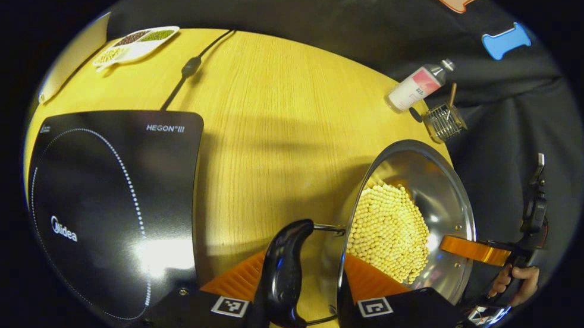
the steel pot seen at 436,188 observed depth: 20.9 cm
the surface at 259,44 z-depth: 28.8 cm
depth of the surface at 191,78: 20.8 cm
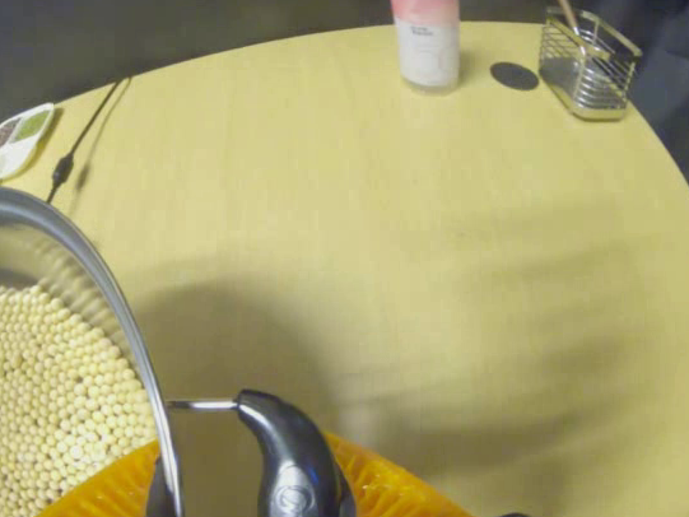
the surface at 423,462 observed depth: 22.9 cm
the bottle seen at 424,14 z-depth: 29.2 cm
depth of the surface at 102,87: 47.1 cm
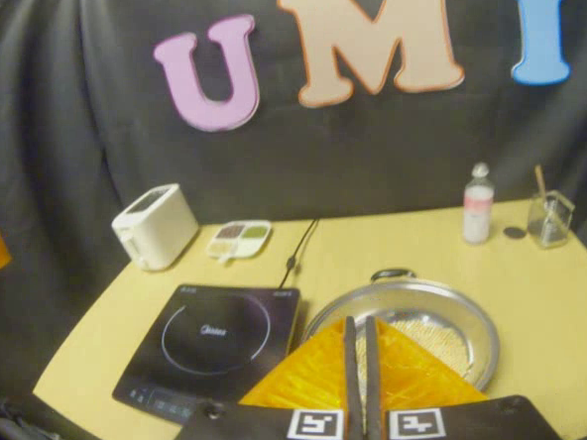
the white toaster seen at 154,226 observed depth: 68.8 cm
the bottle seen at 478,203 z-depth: 55.4 cm
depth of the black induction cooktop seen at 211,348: 44.4 cm
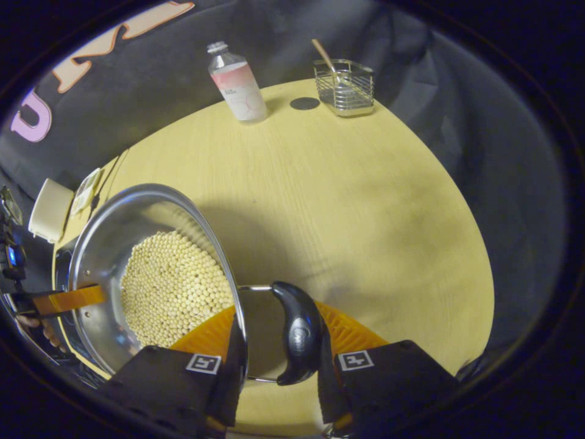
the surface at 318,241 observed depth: 20.4 cm
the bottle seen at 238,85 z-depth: 22.3 cm
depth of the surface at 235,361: 6.4 cm
